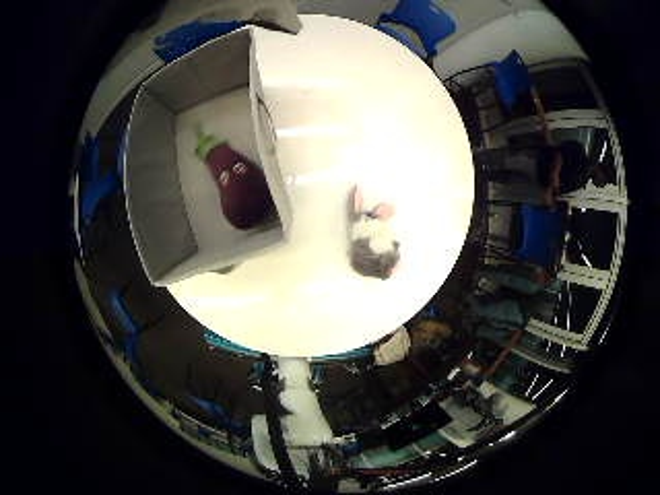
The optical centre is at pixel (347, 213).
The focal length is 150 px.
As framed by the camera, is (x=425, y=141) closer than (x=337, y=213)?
No

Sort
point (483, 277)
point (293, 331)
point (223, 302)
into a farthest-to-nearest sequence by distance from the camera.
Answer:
1. point (483, 277)
2. point (293, 331)
3. point (223, 302)

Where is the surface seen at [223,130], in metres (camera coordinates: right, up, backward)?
(-0.254, 0.158, -0.227)

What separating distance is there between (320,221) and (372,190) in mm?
135

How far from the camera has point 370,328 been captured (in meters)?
0.38

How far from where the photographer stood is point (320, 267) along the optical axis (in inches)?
12.72

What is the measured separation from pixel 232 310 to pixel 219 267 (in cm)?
25.1

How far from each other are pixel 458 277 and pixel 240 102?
2492 millimetres

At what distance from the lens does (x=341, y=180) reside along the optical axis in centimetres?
32.5

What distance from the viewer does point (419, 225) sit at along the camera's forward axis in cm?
40.7

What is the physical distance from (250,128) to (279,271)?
0.29 m

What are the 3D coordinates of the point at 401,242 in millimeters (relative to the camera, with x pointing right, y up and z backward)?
(131, -84, -389)

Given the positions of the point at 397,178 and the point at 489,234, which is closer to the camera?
the point at 397,178

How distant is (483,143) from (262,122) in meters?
2.90

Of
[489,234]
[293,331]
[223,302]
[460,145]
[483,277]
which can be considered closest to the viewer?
[223,302]

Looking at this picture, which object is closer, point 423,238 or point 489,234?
point 423,238

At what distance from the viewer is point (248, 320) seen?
0.27 metres

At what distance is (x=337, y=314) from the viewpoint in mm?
344

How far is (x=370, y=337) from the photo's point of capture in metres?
0.39

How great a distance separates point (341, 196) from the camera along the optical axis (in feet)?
1.08

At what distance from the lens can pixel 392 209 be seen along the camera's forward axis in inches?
14.24

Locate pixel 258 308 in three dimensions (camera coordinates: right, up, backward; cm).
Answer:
(-21.0, -22.3, -27.9)

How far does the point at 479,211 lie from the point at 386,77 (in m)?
2.25
